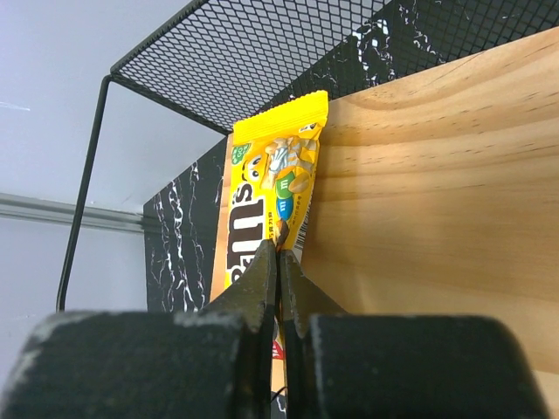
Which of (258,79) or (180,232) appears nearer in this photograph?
(258,79)

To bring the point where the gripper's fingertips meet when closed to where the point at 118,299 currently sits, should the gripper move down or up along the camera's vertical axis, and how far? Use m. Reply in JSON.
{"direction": "down", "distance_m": 0.140}

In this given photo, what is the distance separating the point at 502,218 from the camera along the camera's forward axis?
4.63 inches

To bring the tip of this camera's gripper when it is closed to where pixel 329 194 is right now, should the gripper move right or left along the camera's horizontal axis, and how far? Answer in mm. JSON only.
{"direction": "right", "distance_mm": 25}

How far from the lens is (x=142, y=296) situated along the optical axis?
2.008 ft

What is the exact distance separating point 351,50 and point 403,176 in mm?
298

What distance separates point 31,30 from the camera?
12.47 inches

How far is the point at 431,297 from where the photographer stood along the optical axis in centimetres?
12.8

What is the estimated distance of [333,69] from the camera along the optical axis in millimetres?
401

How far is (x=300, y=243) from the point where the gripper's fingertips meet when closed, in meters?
0.011

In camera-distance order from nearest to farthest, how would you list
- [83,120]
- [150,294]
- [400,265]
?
1. [400,265]
2. [83,120]
3. [150,294]

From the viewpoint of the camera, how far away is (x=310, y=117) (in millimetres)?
164

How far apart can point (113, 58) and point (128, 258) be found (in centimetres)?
41.8

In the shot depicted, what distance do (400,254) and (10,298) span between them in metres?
0.597

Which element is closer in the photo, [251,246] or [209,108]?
[251,246]

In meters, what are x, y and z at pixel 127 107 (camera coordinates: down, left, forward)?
(-0.134, 0.197, 0.430)

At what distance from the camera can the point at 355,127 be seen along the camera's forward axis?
16.4cm

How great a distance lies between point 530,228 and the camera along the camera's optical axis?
0.112 meters

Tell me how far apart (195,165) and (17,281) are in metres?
0.325

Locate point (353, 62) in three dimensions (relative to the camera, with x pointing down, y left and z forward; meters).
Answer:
(-0.170, -0.079, 0.382)

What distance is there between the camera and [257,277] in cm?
10.6

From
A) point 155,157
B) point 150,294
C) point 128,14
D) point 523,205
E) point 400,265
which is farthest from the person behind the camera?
point 150,294

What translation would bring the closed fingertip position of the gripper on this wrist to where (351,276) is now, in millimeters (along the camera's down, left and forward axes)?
(9, -32, 3)

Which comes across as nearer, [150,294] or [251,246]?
[251,246]

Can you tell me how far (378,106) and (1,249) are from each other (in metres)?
0.611

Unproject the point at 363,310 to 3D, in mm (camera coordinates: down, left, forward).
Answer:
(41, -34, 145)

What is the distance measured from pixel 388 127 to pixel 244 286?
3.93 inches
